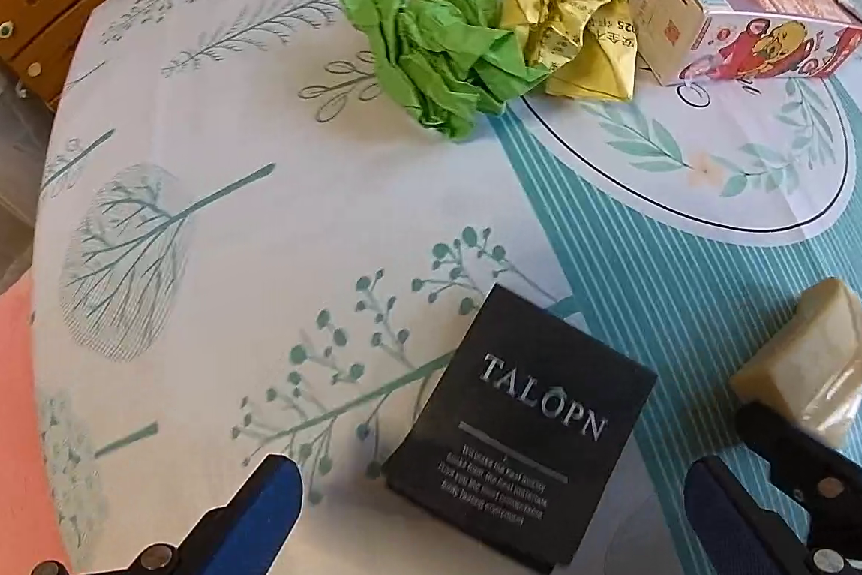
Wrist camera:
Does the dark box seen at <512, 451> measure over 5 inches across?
No
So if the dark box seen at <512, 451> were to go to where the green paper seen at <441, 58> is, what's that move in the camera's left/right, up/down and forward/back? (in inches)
Left: 0.9 inches; up: 5.0 inches; forward: 0.1 inches
